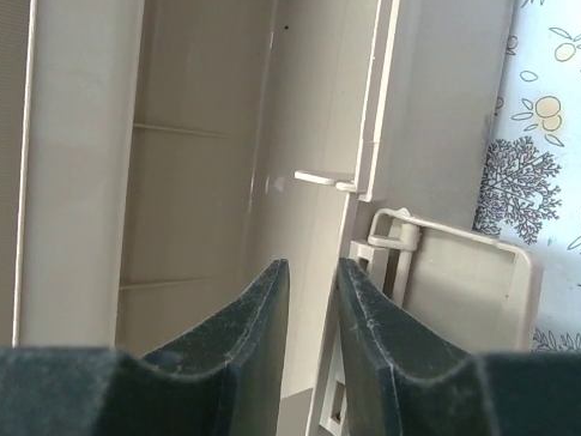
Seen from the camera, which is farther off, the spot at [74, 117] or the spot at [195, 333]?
the spot at [74, 117]
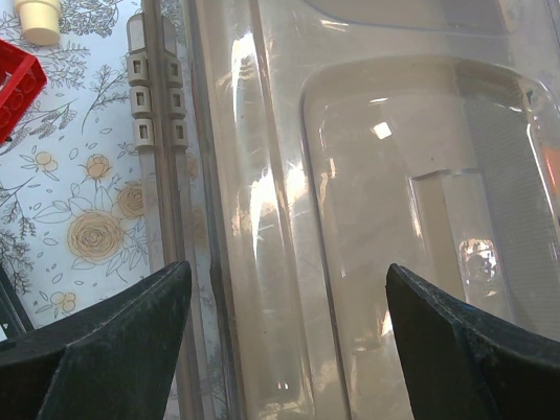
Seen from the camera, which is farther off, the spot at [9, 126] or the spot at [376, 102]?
the spot at [9, 126]
